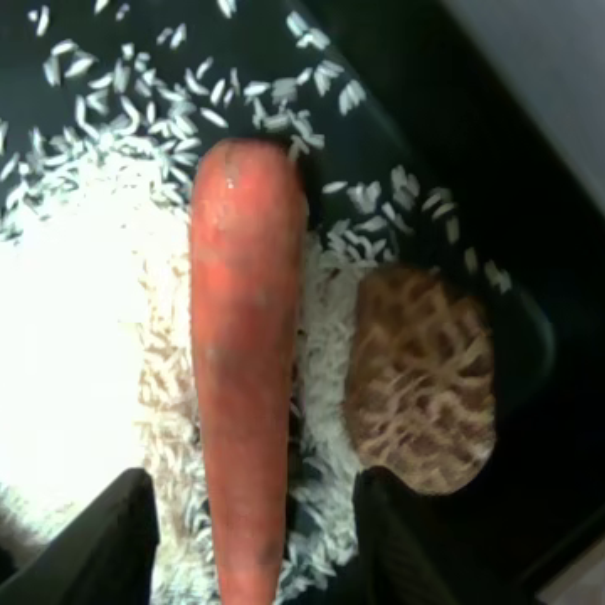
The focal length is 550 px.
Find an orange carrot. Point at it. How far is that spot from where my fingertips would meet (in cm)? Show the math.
Where the fingertips would meet: pixel (250, 496), depth: about 9.5 cm
Orange carrot: pixel (249, 215), depth: about 12.7 cm
Ahead = object depth - fingertip depth = 12.7 - 9.5 = 3.2 cm
Right of the fingertips: about -0.1 cm
Down from the fingertips: about -5.4 cm
Total distance = sqrt(ahead^2 + right^2 + down^2) = sqrt(3.2^2 + (-0.1)^2 + (-5.4)^2) = 6.3 cm
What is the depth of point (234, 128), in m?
0.153
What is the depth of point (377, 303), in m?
0.143
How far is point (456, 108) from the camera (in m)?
0.155
